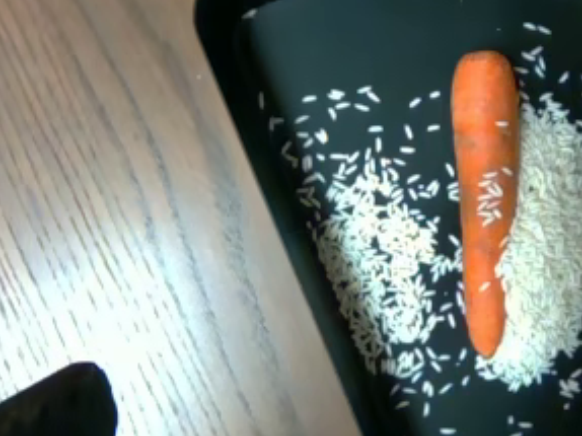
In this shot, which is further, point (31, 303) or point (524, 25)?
point (31, 303)

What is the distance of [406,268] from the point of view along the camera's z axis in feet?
0.998

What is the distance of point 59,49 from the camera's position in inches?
12.45

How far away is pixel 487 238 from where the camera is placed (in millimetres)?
282

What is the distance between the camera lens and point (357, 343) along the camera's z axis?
12.13 inches

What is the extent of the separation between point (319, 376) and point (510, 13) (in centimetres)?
19.3

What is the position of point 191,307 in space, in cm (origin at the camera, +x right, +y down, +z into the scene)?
(-4.2, 3.9, 31.6)

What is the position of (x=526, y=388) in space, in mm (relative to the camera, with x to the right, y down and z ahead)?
(110, 81, 302)

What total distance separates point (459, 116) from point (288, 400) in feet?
0.493

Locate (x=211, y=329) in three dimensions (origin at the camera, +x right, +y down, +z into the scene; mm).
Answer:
(-33, 49, 315)

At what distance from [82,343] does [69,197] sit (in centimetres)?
6.5

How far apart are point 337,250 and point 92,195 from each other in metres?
0.112

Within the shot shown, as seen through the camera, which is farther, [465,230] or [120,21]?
[120,21]

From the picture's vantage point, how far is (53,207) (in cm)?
31.9

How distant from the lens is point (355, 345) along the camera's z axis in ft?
1.013

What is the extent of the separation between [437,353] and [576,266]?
7.7 centimetres

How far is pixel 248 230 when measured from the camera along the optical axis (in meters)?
0.312

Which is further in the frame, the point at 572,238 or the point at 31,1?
the point at 31,1

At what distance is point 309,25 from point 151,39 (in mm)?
72

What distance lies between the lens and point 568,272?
0.955ft

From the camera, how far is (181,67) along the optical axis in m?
0.312
